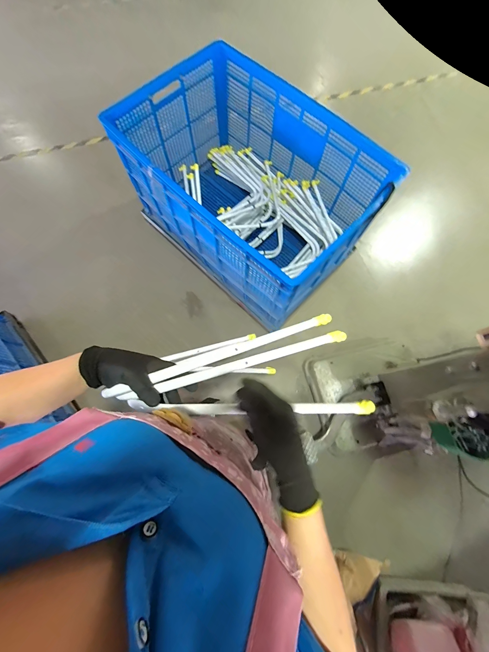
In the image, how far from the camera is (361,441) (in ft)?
4.180

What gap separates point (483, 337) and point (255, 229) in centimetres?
110.7

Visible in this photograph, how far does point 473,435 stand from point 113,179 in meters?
2.609

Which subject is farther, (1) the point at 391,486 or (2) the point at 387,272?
(2) the point at 387,272

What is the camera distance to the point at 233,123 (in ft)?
5.030

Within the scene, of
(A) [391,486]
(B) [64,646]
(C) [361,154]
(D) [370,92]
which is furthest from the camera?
(D) [370,92]

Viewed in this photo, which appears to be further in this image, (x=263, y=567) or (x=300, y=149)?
(x=300, y=149)

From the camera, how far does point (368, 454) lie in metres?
1.379

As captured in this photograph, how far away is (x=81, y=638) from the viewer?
5.43 inches

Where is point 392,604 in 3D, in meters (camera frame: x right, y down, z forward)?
(0.622, 1.168, 1.125)

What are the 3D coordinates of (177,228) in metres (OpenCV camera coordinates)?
(-0.344, -0.499, 1.382)

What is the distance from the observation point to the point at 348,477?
1.372m

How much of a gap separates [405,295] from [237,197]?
1.212 metres

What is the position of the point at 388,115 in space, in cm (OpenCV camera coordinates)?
(116.2, -170.5, 217.2)

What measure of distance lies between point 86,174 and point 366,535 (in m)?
2.931

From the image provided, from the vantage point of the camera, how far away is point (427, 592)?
113.6cm

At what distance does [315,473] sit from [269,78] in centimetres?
193.8

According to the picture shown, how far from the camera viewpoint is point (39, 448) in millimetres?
201

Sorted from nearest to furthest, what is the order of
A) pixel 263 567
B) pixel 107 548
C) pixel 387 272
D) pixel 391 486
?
pixel 107 548 → pixel 263 567 → pixel 391 486 → pixel 387 272

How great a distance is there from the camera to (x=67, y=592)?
14.8 cm

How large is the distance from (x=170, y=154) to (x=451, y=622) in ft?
8.170

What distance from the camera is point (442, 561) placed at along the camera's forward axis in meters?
1.296

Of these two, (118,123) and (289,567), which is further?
(118,123)
